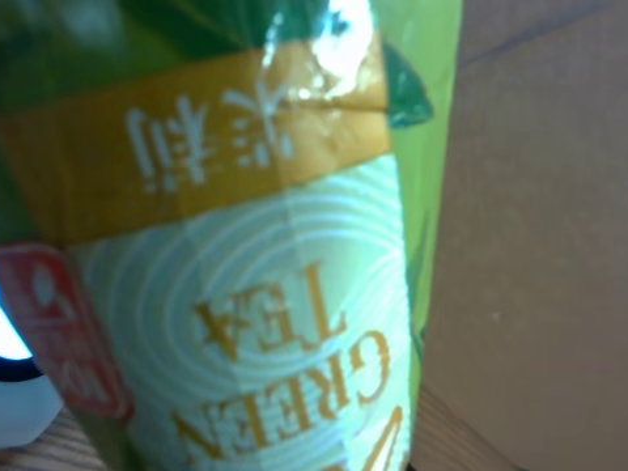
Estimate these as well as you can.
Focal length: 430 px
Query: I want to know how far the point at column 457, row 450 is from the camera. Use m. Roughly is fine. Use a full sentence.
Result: The estimated depth of the point at column 457, row 450 from the camera is 0.47 metres.
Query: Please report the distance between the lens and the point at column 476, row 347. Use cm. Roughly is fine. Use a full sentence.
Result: The point at column 476, row 347 lies at roughly 37 centimetres from the camera.
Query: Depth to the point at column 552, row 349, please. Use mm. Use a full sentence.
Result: Measured from the camera, the point at column 552, row 349 is 349 millimetres away.
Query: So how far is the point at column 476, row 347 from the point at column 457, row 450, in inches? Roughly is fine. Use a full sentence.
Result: The estimated distance from the point at column 457, row 450 to the point at column 476, row 347 is 7 inches.
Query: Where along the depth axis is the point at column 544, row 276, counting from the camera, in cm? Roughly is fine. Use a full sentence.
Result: The point at column 544, row 276 sits 27 centimetres from the camera.
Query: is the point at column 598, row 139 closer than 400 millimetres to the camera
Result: Yes
